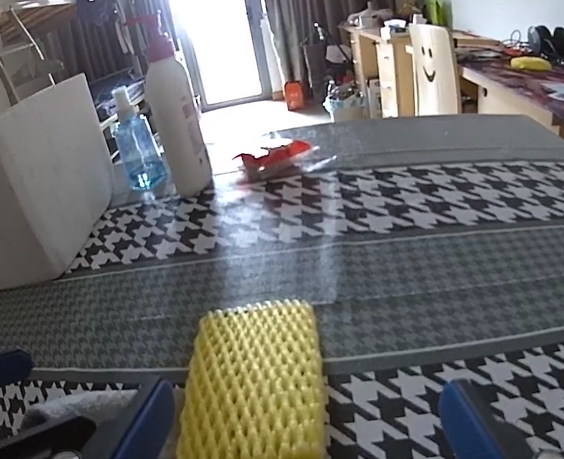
* **point (x=57, y=305) depth value:** 28.4 cm
* **point (x=232, y=64) depth value:** 369.1 cm
* **point (x=456, y=282) depth value:** 22.5 cm
* **point (x=545, y=180) depth value:** 31.7 cm
* **point (x=203, y=331) depth value:** 19.5 cm
